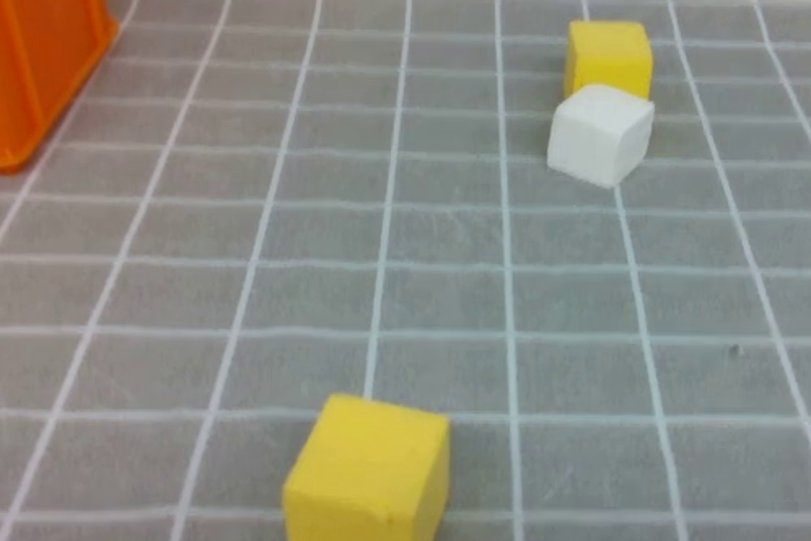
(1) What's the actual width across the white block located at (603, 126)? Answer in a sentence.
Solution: The span of the white block located at (603, 126) from edge to edge is 0.044 metres.
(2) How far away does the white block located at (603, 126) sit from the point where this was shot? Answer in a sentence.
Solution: The white block located at (603, 126) sits 0.416 metres from the camera.
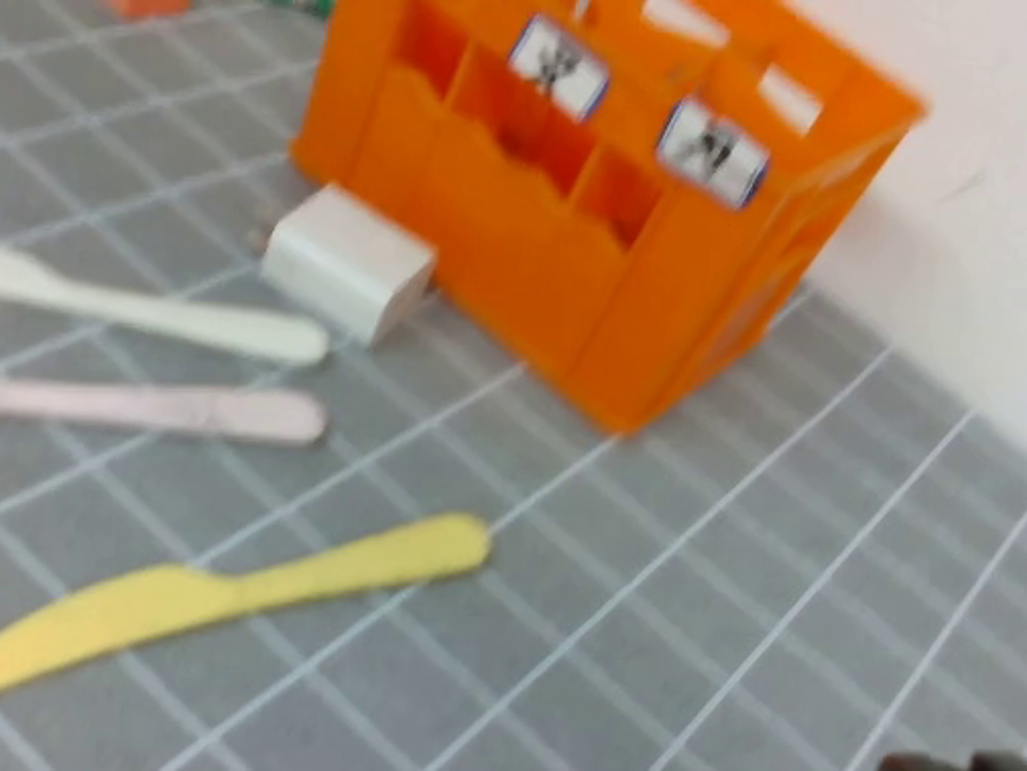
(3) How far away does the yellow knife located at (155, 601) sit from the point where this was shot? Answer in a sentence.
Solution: The yellow knife located at (155, 601) sits 0.372 metres from the camera.
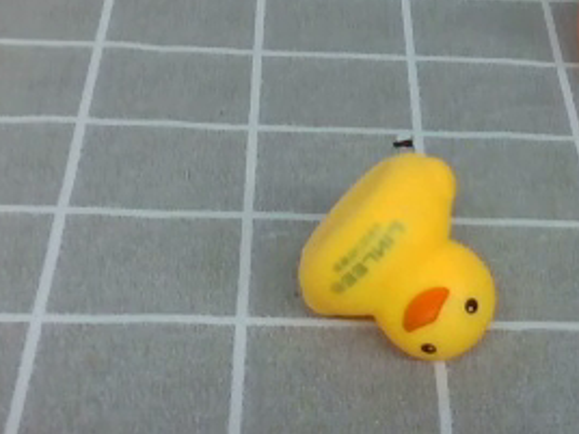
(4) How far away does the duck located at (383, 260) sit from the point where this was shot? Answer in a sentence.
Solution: The duck located at (383, 260) sits 0.303 metres from the camera.
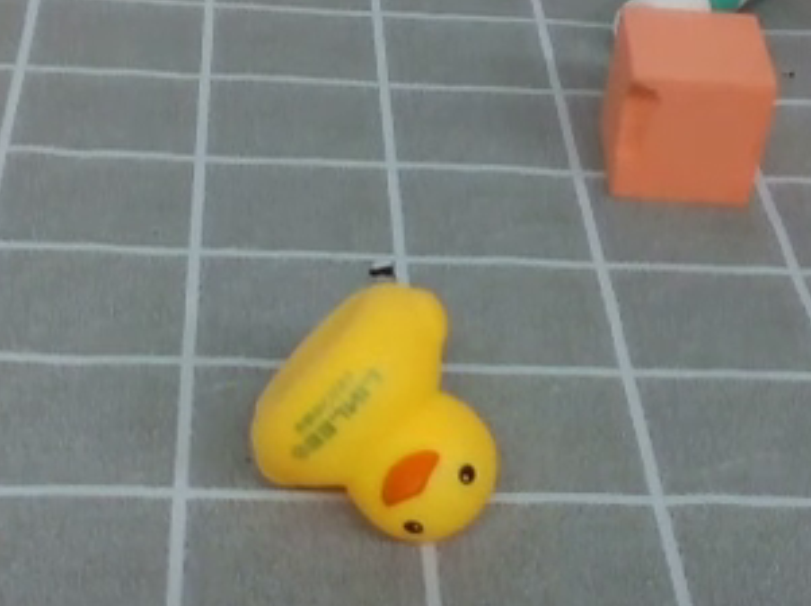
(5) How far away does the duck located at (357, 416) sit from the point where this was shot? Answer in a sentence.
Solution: The duck located at (357, 416) sits 0.303 metres from the camera.
